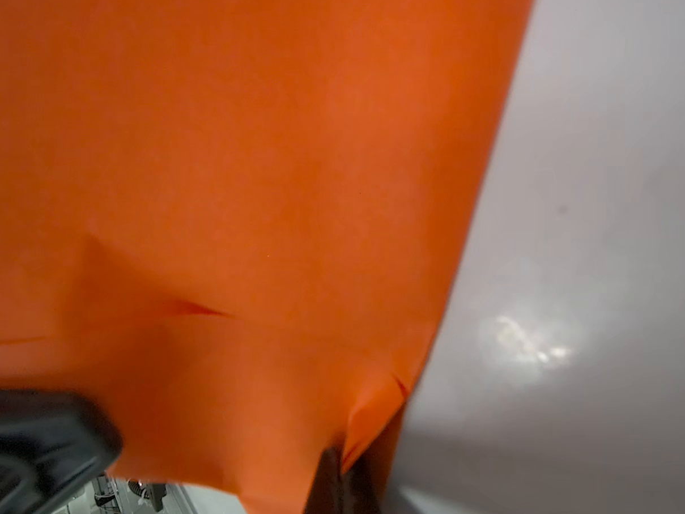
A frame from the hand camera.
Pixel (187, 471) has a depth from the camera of 9.1 cm.
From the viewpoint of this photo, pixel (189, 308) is 7.1 cm away.
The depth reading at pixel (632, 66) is 4.0 cm.
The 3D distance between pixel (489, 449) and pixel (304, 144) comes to 5.7 cm.
